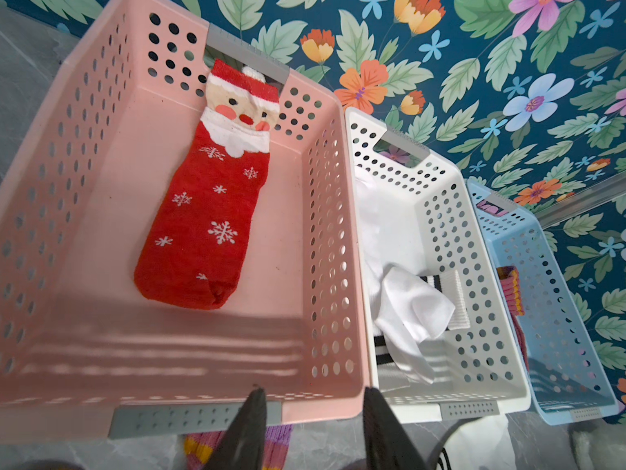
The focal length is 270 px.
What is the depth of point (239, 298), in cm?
25.0
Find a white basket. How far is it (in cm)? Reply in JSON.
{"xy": [450, 238], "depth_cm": 39.3}
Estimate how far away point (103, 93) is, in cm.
21.1
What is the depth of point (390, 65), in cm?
34.5
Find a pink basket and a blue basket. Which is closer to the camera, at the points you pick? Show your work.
Pink basket: pixel (25, 238), depth ≈ 14.5 cm
Blue basket: pixel (556, 296), depth ≈ 44.7 cm
Comparison: 14.5 < 44.7
Closer to the camera: pink basket
